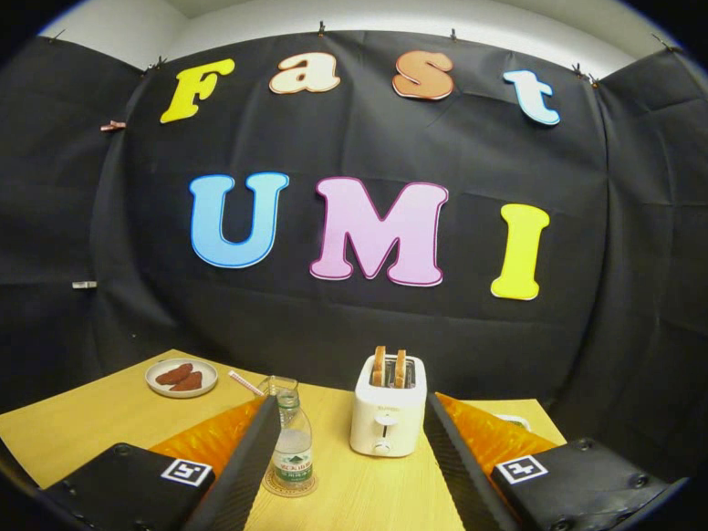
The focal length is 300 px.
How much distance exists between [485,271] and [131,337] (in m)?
1.276

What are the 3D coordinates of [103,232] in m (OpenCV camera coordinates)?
(-0.964, -0.161, 0.844)

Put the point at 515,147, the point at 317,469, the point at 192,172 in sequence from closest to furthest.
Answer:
the point at 317,469 → the point at 515,147 → the point at 192,172

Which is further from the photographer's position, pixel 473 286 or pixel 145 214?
pixel 145 214

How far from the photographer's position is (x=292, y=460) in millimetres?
307

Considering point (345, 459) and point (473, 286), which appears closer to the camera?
point (345, 459)

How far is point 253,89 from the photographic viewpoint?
78.7 centimetres

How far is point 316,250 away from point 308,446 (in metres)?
0.565

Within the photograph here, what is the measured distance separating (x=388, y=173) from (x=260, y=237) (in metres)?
0.401

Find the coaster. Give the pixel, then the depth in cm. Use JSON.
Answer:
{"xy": [287, 492], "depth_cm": 31.0}

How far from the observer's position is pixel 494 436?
8.7 centimetres

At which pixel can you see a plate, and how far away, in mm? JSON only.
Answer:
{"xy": [182, 378], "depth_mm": 652}

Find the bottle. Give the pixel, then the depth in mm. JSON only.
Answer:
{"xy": [293, 442], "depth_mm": 309}

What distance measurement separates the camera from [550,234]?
709 millimetres

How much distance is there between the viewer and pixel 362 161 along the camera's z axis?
0.759m

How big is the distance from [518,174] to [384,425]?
77.9 cm

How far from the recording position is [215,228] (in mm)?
823

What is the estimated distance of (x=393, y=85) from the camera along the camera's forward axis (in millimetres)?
737

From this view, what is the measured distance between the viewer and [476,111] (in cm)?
71.4

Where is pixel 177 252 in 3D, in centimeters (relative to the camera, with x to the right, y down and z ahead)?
(-57.2, -5.5, 85.1)
